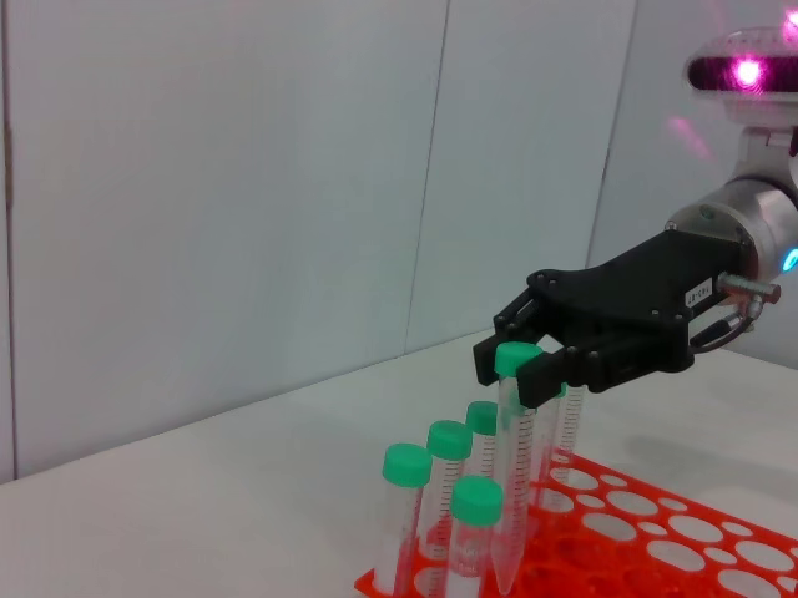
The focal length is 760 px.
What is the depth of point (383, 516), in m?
0.332
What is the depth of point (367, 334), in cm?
73.2
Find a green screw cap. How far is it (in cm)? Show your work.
Location: (408, 461)
Edges: (383, 465), (430, 465)
Apparent size = 430 − 383 = 47 px
Actual size ≈ 2.0 cm
Distance from the camera = focal length × actual size / apparent size = 760 × 2.0 / 47 = 32.3 cm
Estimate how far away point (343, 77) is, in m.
0.617
